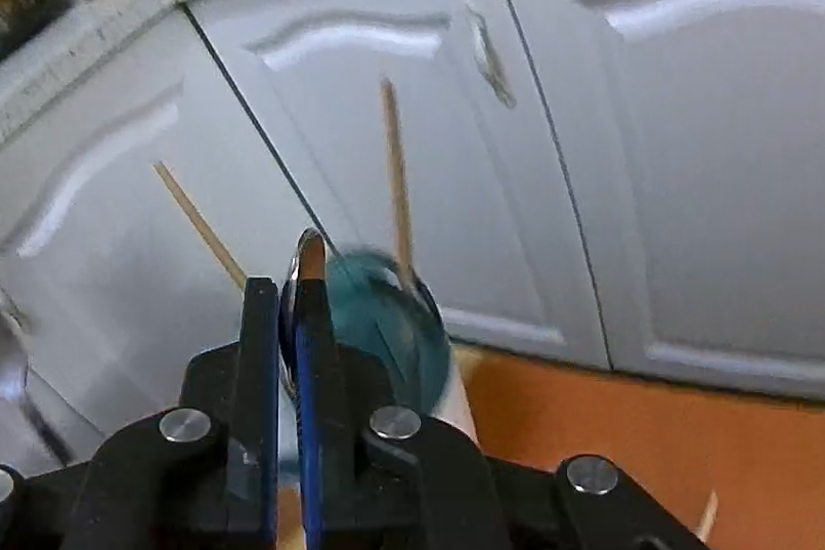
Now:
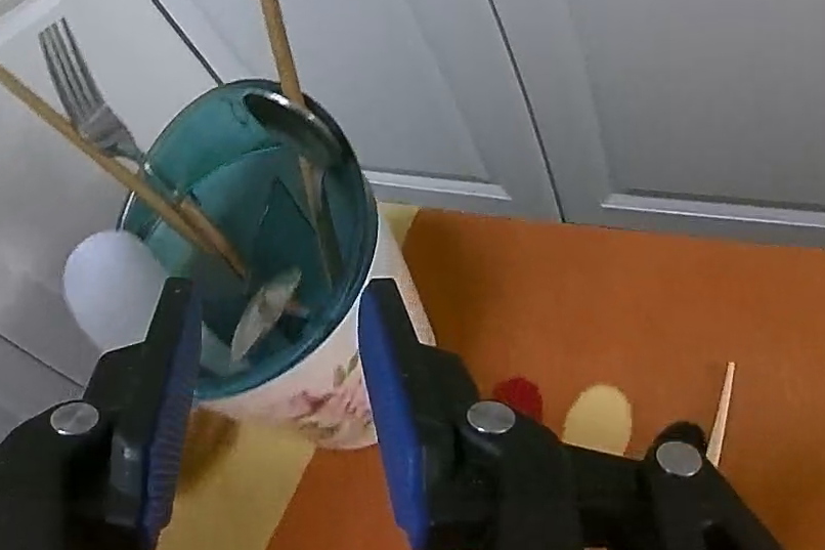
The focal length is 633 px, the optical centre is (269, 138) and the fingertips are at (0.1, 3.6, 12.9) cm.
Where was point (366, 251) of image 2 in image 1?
[439, 390]
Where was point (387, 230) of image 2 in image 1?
[455, 371]
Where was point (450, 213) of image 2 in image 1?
[512, 354]
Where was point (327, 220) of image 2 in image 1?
[415, 373]
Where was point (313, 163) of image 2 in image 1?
[411, 326]
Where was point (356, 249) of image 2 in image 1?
[433, 391]
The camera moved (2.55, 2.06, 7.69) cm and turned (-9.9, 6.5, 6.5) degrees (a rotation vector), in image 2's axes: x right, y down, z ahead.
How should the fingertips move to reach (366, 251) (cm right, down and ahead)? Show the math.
In image 1: (439, 390)
Lens distortion: too large to triangulate
Depth ≈ 20.8 cm
Right of the camera = (x - centre x) × depth / focal length = (366 - 269) × 20.8 / 633 = 3.2 cm
Down from the camera = (y - centre y) × depth / focal length = (251 - 138) × 20.8 / 633 = 3.7 cm
From the fingertips = (right, down, depth) - fingertips = (3.2, 3.7, 20.8) - (0.1, 3.6, 12.9) = (3.1, 0.1, 7.9) cm
Between the fingers? no
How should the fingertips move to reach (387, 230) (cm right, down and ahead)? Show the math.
In image 1: (455, 371)
Lens distortion: too large to triangulate
Depth ≈ 23.0 cm
Right of the camera = (x - centre x) × depth / focal length = (387 - 269) × 23.0 / 633 = 4.3 cm
Down from the camera = (y - centre y) × depth / focal length = (230 - 138) × 23.0 / 633 = 3.3 cm
From the fingertips = (right, down, depth) - fingertips = (4.3, 3.3, 23.0) - (0.1, 3.6, 12.9) = (4.2, -0.3, 10.1) cm
Between the fingers? no
